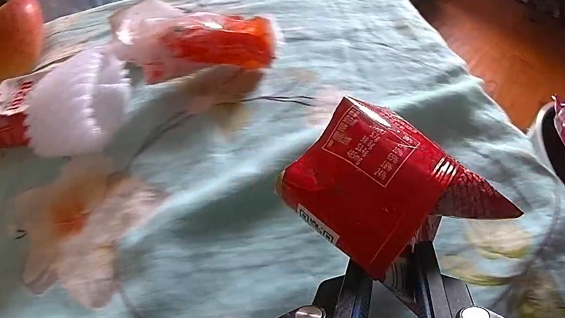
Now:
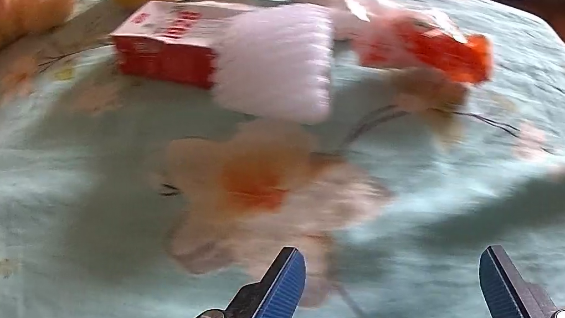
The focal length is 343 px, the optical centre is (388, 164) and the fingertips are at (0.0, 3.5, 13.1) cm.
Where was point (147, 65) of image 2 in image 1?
[4, 137]
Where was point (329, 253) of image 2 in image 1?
[115, 259]
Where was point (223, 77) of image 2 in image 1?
[32, 132]
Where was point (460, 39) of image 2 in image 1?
[229, 29]
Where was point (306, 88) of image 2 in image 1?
[80, 122]
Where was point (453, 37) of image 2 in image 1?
[219, 30]
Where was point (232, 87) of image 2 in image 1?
[40, 139]
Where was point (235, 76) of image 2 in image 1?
[38, 129]
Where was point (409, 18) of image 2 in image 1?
[171, 27]
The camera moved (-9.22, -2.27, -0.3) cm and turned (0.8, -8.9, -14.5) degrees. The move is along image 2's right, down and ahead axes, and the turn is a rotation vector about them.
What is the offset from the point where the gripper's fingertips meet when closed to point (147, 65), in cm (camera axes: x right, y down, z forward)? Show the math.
Same point in image 1: (4, 137)
Lens distortion: too large to triangulate
Estimated depth ≈ 16.6 cm
Right of the camera ≈ -14.8 cm
Down from the camera ≈ -6.1 cm
Offset = (right, down, depth) - fingertips = (-14.8, -6.1, 16.6) - (0.0, 3.5, 13.1) = (-14.8, -9.6, 3.5) cm
Between the fingers? no
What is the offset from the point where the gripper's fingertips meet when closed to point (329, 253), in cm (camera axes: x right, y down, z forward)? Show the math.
Same point in image 1: (115, 259)
Lens distortion: too large to triangulate
Estimated depth ≈ 14.0 cm
Right of the camera = (x - centre x) × depth / focal length = (329 - 388) × 14.0 / 343 = -2.4 cm
Down from the camera = (y - centre y) × depth / focal length = (253 - 164) × 14.0 / 343 = 3.6 cm
Offset = (right, down, depth) - fingertips = (-2.4, 3.6, 14.0) - (0.0, 3.5, 13.1) = (-2.4, 0.1, 0.9) cm
Between the fingers? maybe
